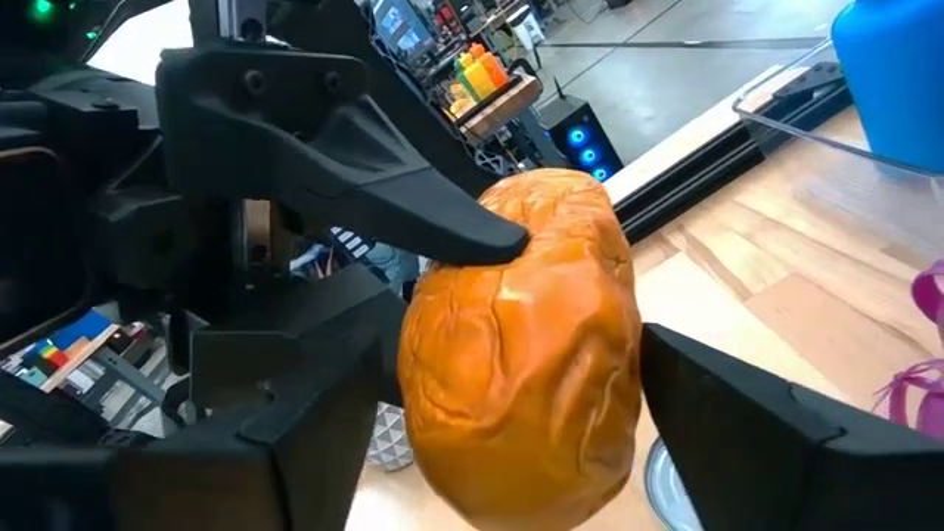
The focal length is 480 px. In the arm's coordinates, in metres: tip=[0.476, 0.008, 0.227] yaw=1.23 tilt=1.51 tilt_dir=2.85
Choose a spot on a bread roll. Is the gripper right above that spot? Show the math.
Bread roll: at (525, 347)
Spot straight below the gripper: (516, 343)
Offset right in the picture ≈ 0.006 m
Offset up in the picture ≈ -0.018 m
Picture right, in the arm's axes = (cos(yaw), sin(yaw)) = (cos(1.23), sin(1.23)) = (0.334, 0.942)
Picture up, in the arm's axes = (-sin(yaw), cos(yaw)) = (-0.942, 0.334)
Move = offset right · picture right + offset up · picture up = 0.006 · (0.334, 0.942) + (-0.018) · (-0.942, 0.334) = (0.019, 0.000) m
Goal = tip + move = (0.476, 0.008) + (0.019, 0.000) = (0.495, 0.008) m
Length of the move = √(0.019² + 0.000²) = 0.019 m
Lined up (within 0.02 m)? 0.019 < 0.02, so yes
